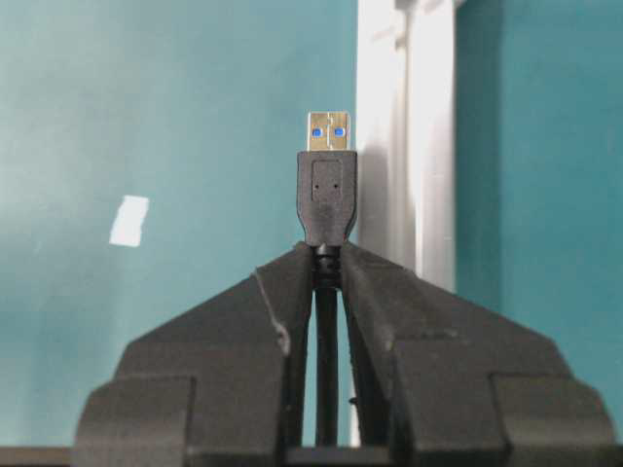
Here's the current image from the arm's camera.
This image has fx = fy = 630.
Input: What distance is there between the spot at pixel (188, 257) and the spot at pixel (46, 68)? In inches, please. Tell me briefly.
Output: distance from the spot at pixel (188, 257) to the spot at pixel (46, 68) is roughly 3.5 in
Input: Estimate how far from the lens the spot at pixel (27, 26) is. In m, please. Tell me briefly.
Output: The z-distance from the camera to the spot at pixel (27, 26) is 0.237 m.
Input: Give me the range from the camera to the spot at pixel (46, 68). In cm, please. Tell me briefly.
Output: The estimated depth of the spot at pixel (46, 68) from the camera is 23.3 cm.
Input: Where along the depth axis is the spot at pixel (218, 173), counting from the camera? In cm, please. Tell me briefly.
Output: The z-distance from the camera to the spot at pixel (218, 173) is 22.2 cm.
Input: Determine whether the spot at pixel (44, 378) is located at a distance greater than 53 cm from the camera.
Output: No
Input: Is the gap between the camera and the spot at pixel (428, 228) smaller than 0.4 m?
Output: Yes
